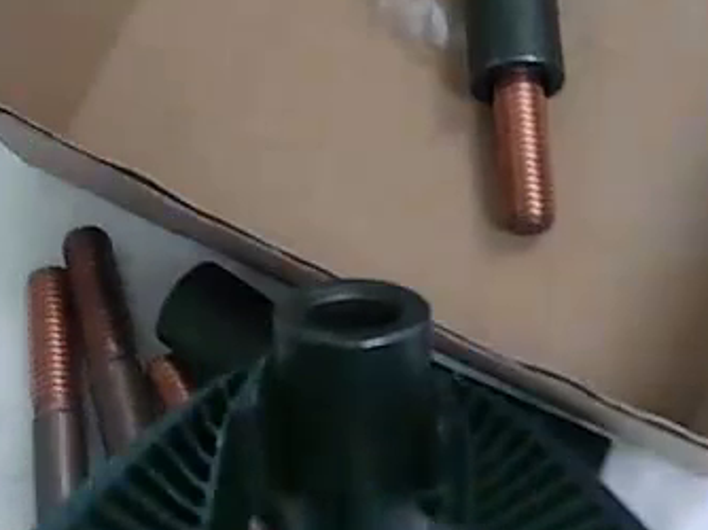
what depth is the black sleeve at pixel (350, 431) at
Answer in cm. 12.1 centimetres
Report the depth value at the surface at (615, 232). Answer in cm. 19.3 centimetres
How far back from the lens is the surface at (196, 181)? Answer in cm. 20.7 centimetres
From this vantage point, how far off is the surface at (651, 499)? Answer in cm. 17.7 centimetres
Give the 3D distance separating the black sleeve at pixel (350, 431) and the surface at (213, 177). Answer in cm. 10.0 centimetres
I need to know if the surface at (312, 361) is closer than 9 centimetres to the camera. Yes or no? No
